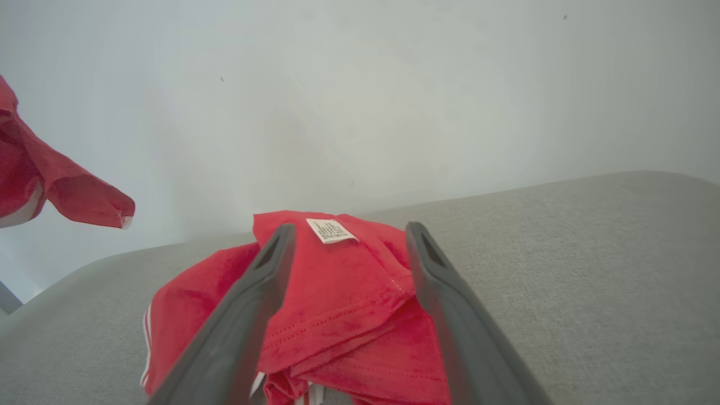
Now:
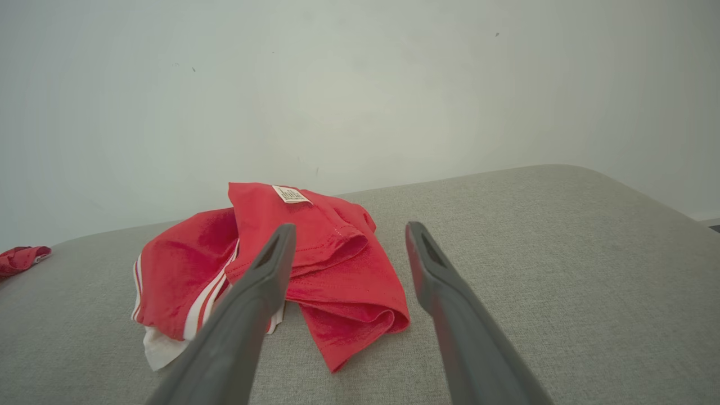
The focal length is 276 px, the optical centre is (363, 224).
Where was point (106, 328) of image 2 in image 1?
[118, 384]
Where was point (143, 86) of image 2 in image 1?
[173, 100]
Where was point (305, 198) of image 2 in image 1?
[348, 233]
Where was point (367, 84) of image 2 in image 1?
[409, 84]
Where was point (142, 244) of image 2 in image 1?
[168, 270]
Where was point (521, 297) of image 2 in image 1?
[666, 382]
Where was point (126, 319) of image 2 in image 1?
[140, 374]
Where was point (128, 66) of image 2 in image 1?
[157, 79]
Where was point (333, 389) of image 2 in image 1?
out of view
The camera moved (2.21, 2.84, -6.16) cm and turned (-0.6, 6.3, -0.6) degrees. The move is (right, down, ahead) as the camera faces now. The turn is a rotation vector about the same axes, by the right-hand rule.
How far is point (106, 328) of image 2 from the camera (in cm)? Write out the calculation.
In image 1: (118, 384)
Lens distortion: too large to triangulate
Estimated depth ≈ 26.2 cm
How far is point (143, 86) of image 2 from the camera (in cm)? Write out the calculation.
In image 1: (173, 100)
Lens distortion: too large to triangulate
Estimated depth ≈ 54.8 cm
